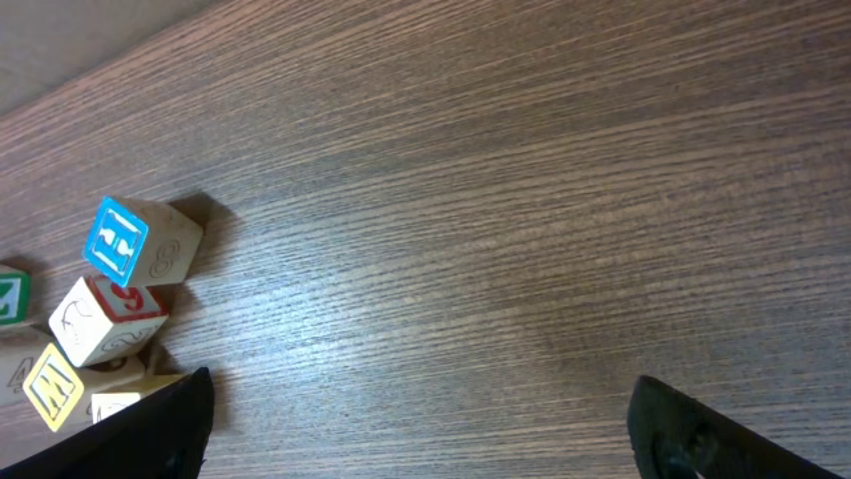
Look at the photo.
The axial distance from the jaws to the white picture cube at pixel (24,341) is 107 millimetres.
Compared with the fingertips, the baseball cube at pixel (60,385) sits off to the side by 159 millimetres to the left.
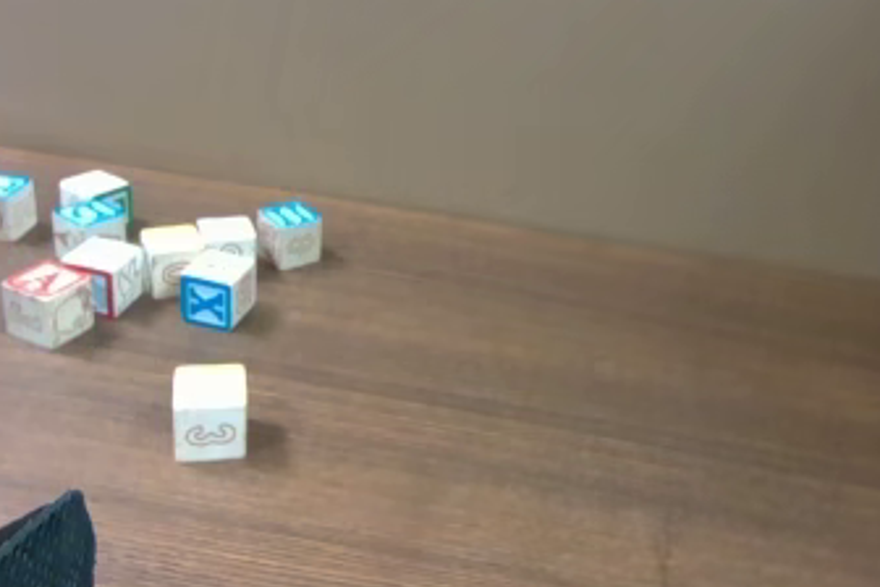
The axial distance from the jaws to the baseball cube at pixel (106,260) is 331 millimetres.
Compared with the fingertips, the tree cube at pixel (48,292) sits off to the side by 228 millimetres to the left.
